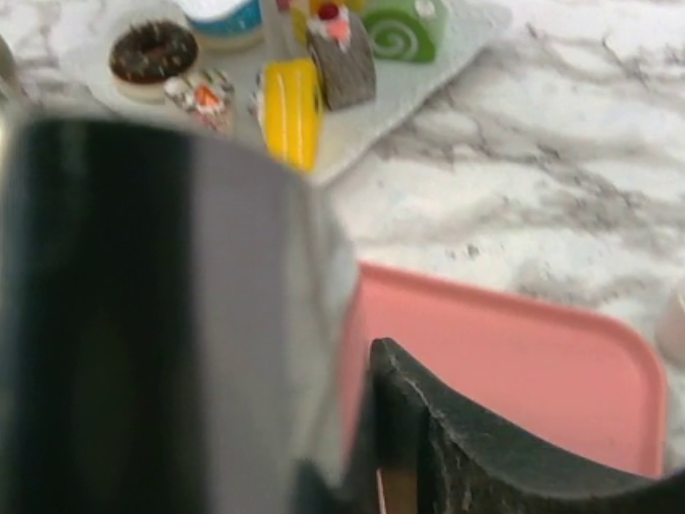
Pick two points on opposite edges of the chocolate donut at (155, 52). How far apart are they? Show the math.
Actual span ≈ 6.6 cm
Edges: (112, 53), (197, 53)
Span in pixels = 197 - 112 = 85 px
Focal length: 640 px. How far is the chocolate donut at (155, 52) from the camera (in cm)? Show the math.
Depth = focal length * actual span / span in pixels = 640 * 6.6 / 85 = 49.7 cm
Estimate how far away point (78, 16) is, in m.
0.55
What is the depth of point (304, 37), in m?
0.46
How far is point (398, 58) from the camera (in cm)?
45.1
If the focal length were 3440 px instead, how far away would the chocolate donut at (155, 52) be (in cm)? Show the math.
Depth = focal length * actual span / span in pixels = 3440 * 6.6 / 85 = 267.1 cm
